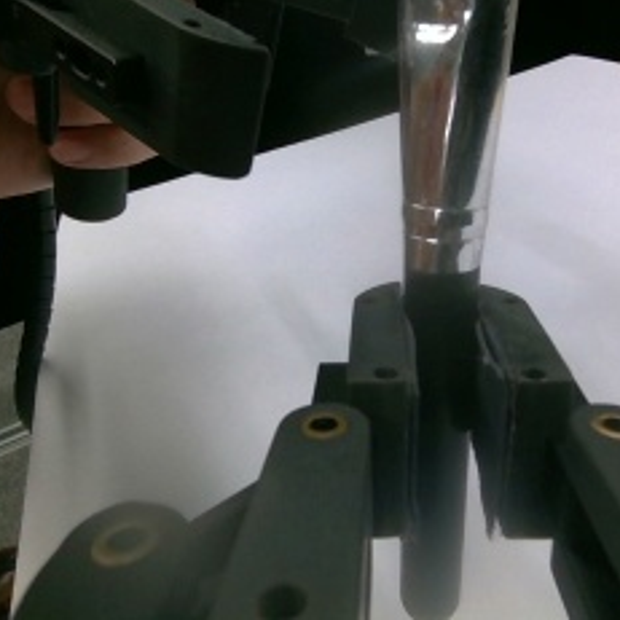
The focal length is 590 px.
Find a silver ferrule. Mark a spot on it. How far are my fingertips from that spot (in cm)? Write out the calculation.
Where the fingertips would meet: at (429, 330), depth ≈ 11.2 cm
Silver ferrule: at (444, 130), depth ≈ 7.1 cm
Forward = object depth − fingertip depth = 7.1 − 11.2 = -4.1 cm
Right of the fingertips ≈ -0.1 cm
Down from the fingertips ≈ -2.7 cm
Straight-line distance = √(forward² + right² + down²) = √((-4.1)² + (-0.1)² + (-2.7)²) = 4.9 cm
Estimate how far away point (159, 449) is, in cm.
24.2
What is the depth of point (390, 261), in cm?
32.7
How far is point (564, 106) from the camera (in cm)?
46.8
